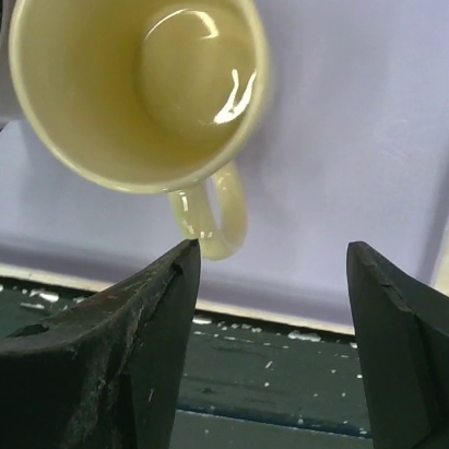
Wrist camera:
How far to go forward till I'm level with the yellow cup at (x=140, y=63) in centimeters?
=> Approximately 10.3 centimetres.
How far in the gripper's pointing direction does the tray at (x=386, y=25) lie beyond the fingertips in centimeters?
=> Approximately 12.4 centimetres.
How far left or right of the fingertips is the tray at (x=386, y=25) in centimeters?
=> 5.5 centimetres right.
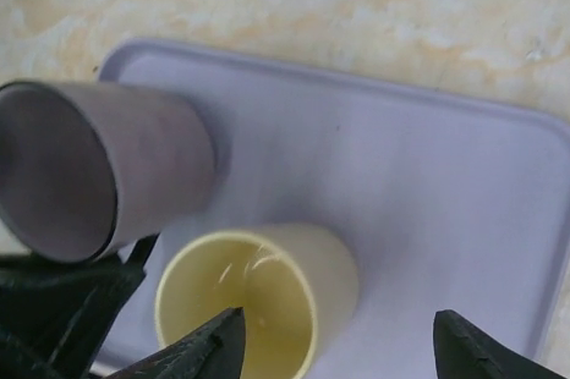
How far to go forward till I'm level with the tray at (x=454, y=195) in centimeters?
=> Approximately 12.8 centimetres.
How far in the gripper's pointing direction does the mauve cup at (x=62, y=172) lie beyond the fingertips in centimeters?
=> Approximately 10.8 centimetres.
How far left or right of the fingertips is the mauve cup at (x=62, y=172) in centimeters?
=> 14.3 centimetres left.
